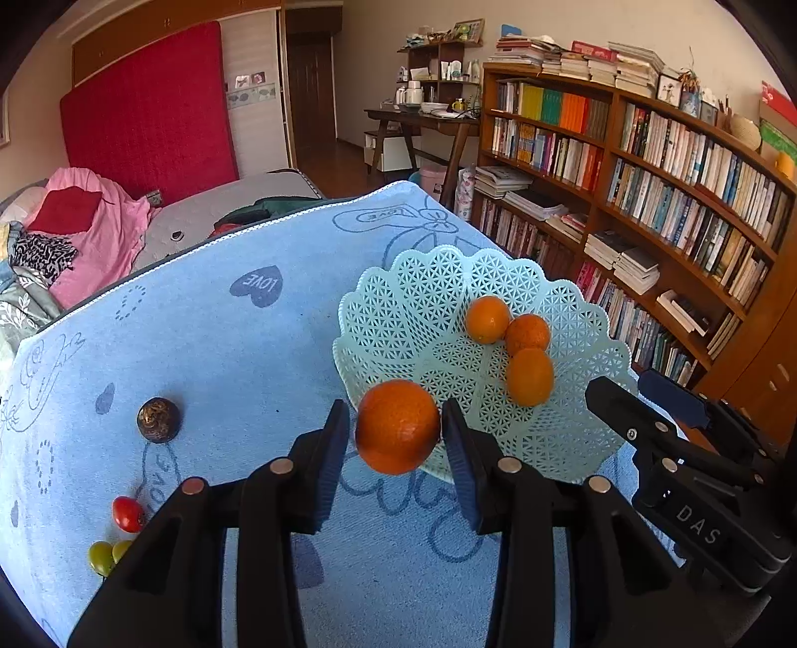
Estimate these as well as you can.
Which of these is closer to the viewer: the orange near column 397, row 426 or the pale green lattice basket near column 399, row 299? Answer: orange
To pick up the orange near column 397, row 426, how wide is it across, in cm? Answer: 3.0
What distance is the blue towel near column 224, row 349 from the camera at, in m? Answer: 0.253
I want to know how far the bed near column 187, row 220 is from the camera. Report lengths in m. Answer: 1.334
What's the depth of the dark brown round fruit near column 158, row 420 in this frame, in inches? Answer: 7.0
